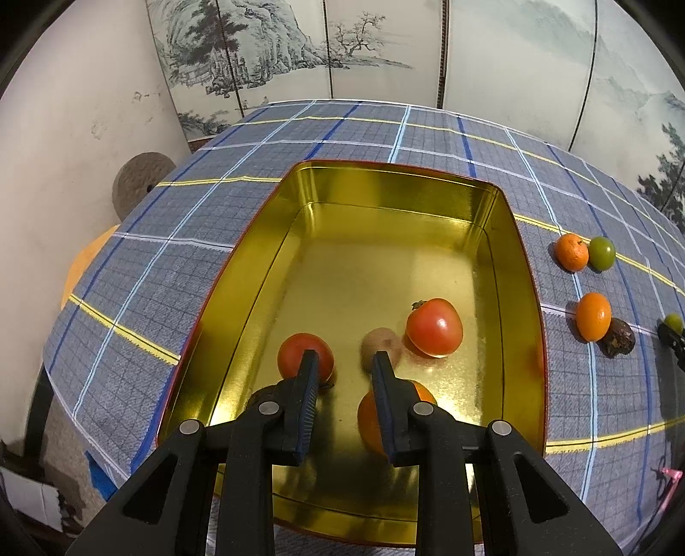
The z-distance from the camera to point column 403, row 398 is 8.3 cm.
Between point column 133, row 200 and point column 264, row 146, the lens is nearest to point column 264, row 146.
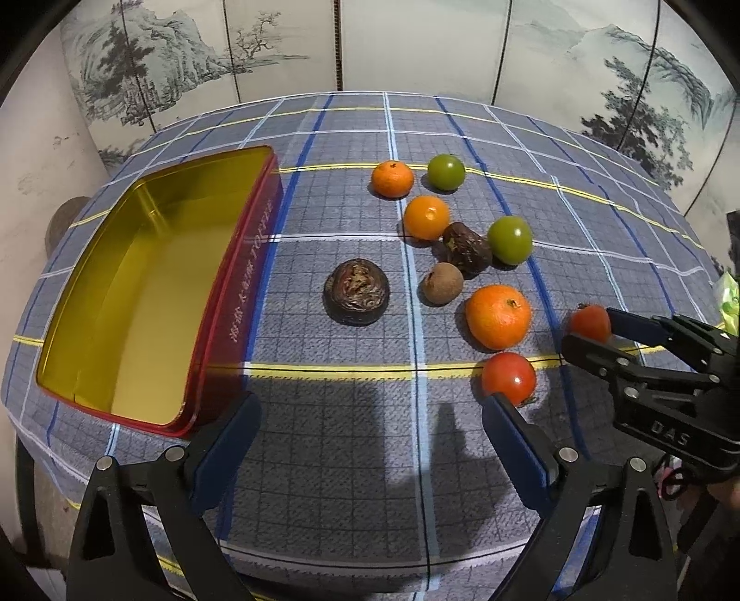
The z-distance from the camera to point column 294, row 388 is 15.3 cm.
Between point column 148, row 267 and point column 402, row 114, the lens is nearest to point column 148, row 267.
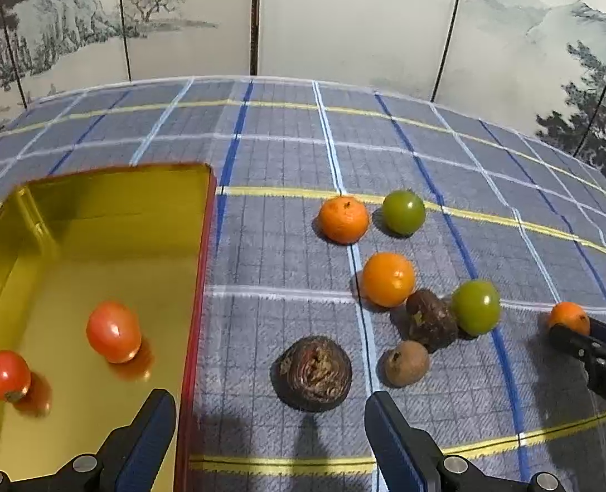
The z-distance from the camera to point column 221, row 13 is 74.7 cm.
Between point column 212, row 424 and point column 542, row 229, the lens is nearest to point column 212, row 424.
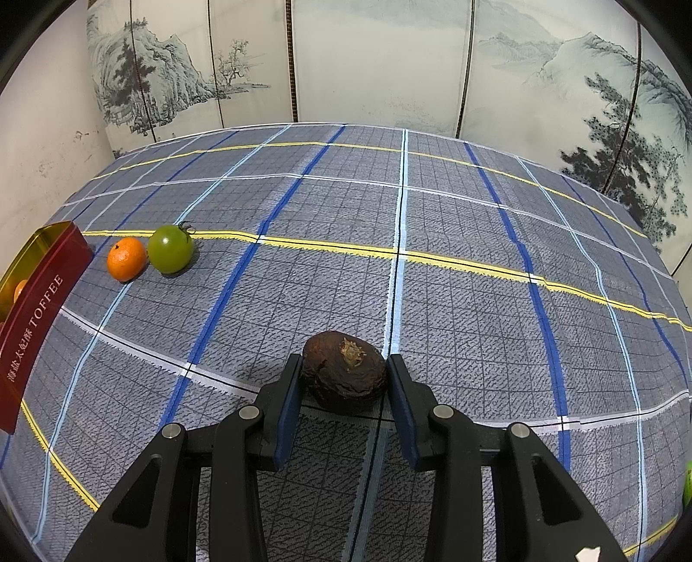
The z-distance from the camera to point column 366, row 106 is 62.8 cm.
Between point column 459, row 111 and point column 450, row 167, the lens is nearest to point column 450, row 167.
